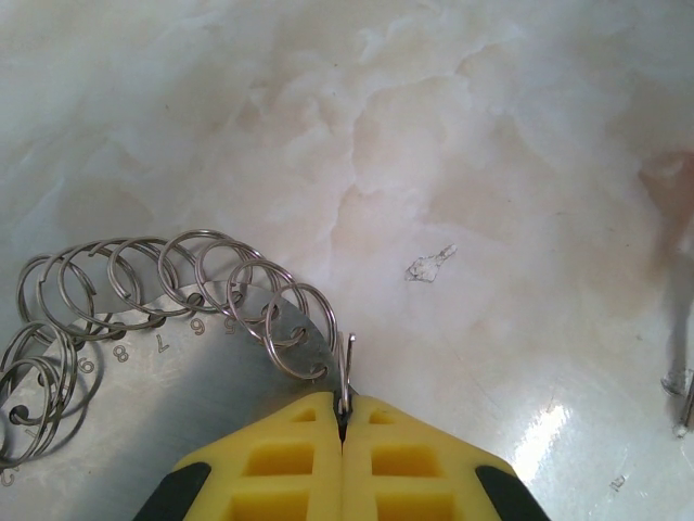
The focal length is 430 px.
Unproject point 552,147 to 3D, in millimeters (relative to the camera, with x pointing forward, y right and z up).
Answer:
(129, 65, 35)

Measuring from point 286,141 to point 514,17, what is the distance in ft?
0.293

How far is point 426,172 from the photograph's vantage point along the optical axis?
0.404ft

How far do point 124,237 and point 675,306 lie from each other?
0.151m

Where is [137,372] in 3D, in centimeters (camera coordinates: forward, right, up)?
(10.3, -4.9, -2.6)

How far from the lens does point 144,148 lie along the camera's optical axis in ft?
0.392

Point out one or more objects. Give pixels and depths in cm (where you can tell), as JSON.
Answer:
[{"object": "marble-patterned table", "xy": [455, 141], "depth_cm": 12.7}, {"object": "keyring", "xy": [135, 327]}]

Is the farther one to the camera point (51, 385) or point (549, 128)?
point (549, 128)

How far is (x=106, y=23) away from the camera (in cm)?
13.0

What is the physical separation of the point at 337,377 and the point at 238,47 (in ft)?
0.337

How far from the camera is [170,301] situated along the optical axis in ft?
0.351

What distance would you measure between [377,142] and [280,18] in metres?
0.053

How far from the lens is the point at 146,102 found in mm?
123

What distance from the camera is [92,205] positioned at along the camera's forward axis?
0.374 feet

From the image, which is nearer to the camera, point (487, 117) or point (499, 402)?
point (499, 402)

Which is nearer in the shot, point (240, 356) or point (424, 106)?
point (240, 356)

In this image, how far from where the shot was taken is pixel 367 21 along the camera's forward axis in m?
0.137

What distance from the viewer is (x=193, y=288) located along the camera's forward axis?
10.7 cm
